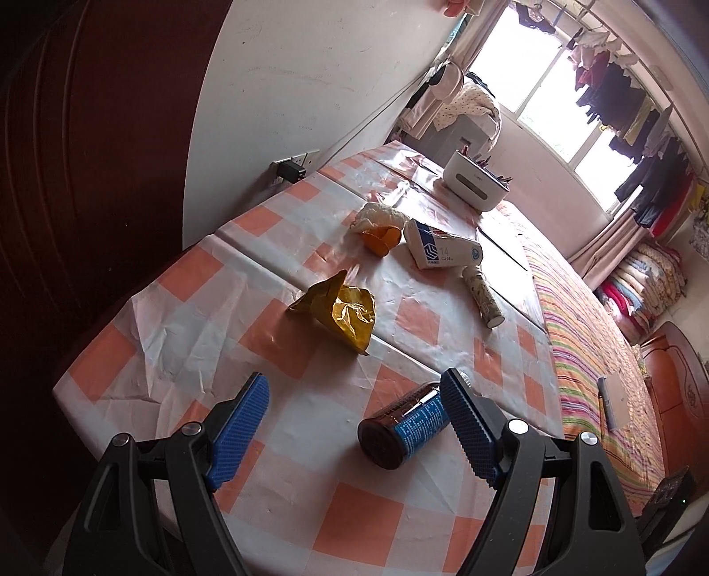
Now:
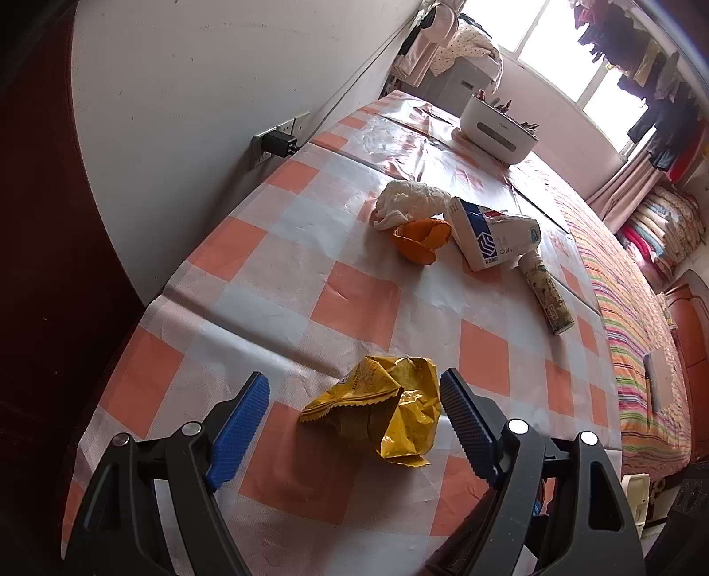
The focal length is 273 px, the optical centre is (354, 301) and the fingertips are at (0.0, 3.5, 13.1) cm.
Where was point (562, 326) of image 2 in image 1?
[492, 318]
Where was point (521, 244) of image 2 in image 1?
[462, 257]
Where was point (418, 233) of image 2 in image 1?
[378, 233]
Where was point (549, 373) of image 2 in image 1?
[477, 347]
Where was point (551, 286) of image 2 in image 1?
[485, 289]
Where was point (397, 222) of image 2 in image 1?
[366, 227]
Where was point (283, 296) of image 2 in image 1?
[288, 251]
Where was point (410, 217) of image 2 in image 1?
[376, 225]
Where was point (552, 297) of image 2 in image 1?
[485, 297]
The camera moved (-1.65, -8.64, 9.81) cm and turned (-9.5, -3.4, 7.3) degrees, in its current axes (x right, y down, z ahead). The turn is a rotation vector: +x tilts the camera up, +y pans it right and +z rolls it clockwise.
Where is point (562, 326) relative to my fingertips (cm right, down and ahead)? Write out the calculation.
Match in image 1: (492, 318)
Lens distortion: too large to triangulate
Depth by eye ≈ 23.4 cm
Right of the camera ≈ 22.8 cm
Down from the camera ≈ 2.7 cm
Offset = (right, down, depth) − fingertips = (22.8, 2.7, 23.4) − (0.0, 3.5, 13.1) = (22.8, -0.8, 10.3) cm
Between the fingers? no
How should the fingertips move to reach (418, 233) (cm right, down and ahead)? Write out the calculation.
Match in image 1: (378, 233)
Lens distortion: small
Corrected for the turn = (378, 233) rotated by (9.5, 3.4, -7.3) degrees = (384, 178)
Parallax in y = 178 − 233 = -55 px
Pixels from centre = 178 − 301 = -123 px
Depth = (focal length × move down − pixels from centre × move ahead) / parallax = (273 × (-8.64) − (-123) × 9.81) / (-55) = (-2358.72 − (-1206.63)) / (-55) = -1152.09 / (-55) = 20.9 cm
Right of the camera ≈ 5.1 cm
Down from the camera ≈ -5.4 cm
Offset = (right, down, depth) − fingertips = (5.1, -5.4, 20.9) − (0.0, 3.5, 13.1) = (5.1, -8.9, 7.8) cm
Between the fingers? no
